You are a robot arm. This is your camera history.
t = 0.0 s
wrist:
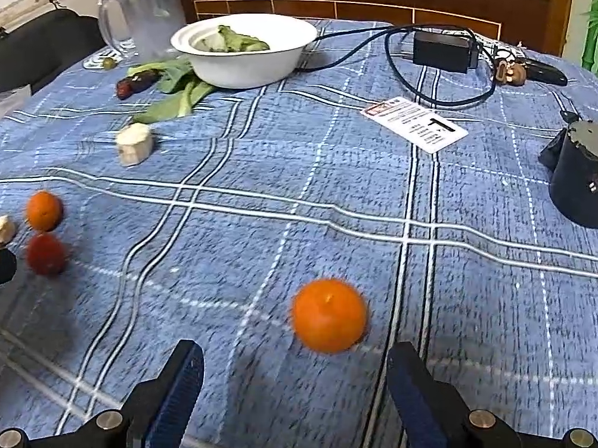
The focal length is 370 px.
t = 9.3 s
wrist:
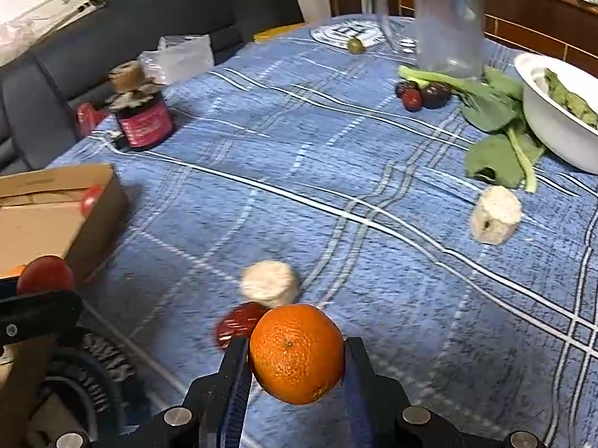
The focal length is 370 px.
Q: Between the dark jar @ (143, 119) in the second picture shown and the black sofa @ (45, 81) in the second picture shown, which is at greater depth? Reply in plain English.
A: Of the dark jar @ (143, 119) in the second picture shown and the black sofa @ (45, 81) in the second picture shown, the more remote from the camera is the black sofa.
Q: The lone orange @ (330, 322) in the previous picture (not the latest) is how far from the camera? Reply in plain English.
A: Relative to the camera, the lone orange @ (330, 322) in the previous picture (not the latest) sits at a depth of 15.2 centimetres.
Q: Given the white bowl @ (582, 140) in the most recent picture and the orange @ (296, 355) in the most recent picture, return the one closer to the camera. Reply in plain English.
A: Between the white bowl @ (582, 140) in the most recent picture and the orange @ (296, 355) in the most recent picture, the one more in the foreground is the orange.
